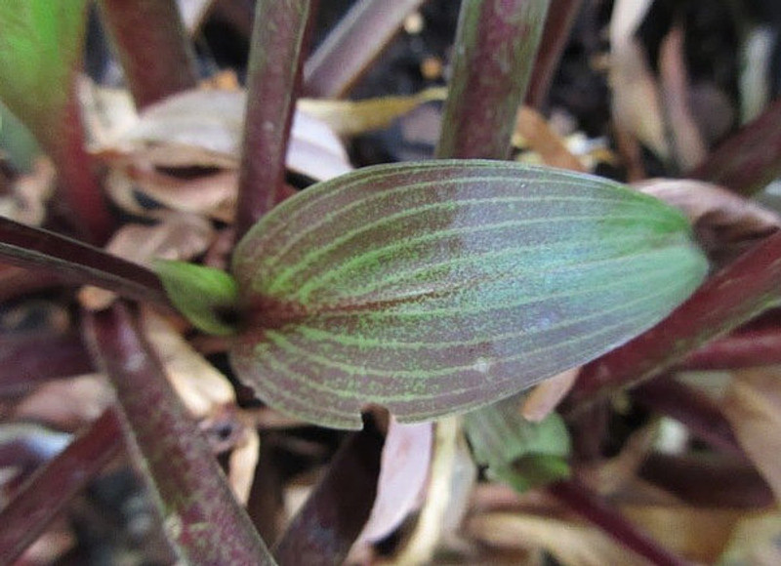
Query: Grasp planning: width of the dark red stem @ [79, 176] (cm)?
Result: Just about 0.6 centimeters.
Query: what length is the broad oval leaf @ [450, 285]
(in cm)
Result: I'd guess 5.9 centimeters.
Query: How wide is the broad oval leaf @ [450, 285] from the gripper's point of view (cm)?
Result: Something like 3.2 centimeters.
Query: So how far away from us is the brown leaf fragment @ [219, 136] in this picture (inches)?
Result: The camera is 7.4 inches from the brown leaf fragment @ [219, 136].
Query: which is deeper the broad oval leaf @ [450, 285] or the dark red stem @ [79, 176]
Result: It's the dark red stem.
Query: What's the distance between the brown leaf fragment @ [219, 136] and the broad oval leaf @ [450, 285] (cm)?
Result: Close to 6.2 centimeters.
